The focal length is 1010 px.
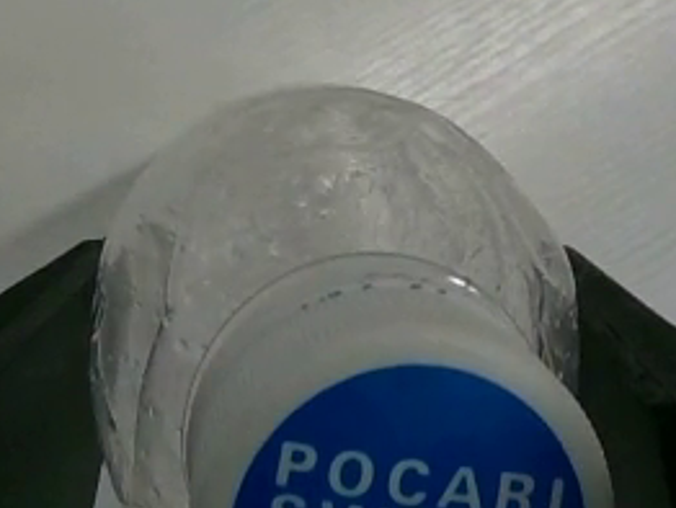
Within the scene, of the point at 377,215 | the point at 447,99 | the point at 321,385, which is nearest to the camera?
the point at 321,385

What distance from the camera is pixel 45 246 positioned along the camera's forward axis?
29.0 cm

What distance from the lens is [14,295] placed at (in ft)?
0.40

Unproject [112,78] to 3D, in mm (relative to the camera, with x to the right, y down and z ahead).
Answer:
(-65, -51, 289)

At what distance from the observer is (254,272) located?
0.11 meters

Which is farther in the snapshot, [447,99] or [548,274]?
[447,99]

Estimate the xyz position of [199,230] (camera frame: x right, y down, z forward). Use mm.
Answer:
(-17, -3, 123)

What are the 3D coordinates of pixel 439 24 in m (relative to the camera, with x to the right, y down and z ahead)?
(0.031, -0.070, 0.301)

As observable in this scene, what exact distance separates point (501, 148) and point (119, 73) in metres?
0.12

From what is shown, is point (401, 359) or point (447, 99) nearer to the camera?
point (401, 359)

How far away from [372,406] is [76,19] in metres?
0.23

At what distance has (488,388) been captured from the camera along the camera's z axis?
0.09 metres

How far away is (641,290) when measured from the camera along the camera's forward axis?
314mm

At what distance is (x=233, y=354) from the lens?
91mm

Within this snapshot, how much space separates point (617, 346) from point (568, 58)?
0.723ft

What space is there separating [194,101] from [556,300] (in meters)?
0.19

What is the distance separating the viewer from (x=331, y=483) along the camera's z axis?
3.42 inches

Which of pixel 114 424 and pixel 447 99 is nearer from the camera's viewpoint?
pixel 114 424

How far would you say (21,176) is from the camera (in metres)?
0.29

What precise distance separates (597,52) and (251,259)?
0.729 feet

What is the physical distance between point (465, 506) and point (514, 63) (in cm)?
23.4

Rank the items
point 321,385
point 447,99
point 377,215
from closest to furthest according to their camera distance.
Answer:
1. point 321,385
2. point 377,215
3. point 447,99

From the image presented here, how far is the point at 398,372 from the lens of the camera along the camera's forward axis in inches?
3.37
